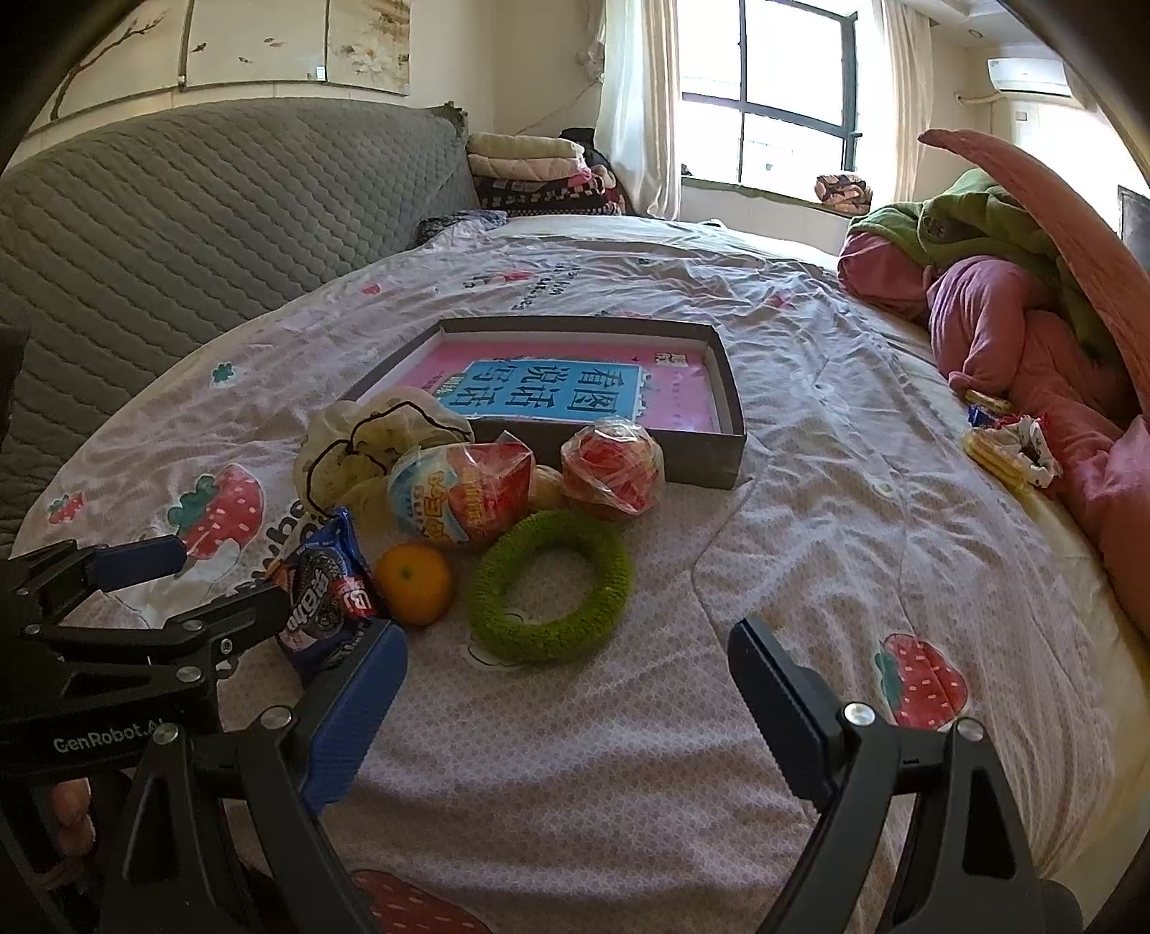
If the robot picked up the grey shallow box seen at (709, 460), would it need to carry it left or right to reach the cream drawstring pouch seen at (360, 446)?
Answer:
Left.
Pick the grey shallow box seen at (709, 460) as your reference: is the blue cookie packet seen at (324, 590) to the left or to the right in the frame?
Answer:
Left.
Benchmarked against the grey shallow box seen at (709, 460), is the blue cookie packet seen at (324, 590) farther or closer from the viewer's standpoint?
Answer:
Closer.
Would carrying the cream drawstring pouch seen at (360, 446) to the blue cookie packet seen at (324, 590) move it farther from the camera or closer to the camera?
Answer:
Closer.
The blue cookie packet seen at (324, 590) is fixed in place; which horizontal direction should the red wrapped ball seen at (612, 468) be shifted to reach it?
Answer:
Left.
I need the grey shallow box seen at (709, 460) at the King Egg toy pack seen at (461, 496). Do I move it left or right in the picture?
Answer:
Left.
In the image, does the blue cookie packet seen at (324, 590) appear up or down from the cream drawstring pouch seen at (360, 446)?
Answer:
Down.
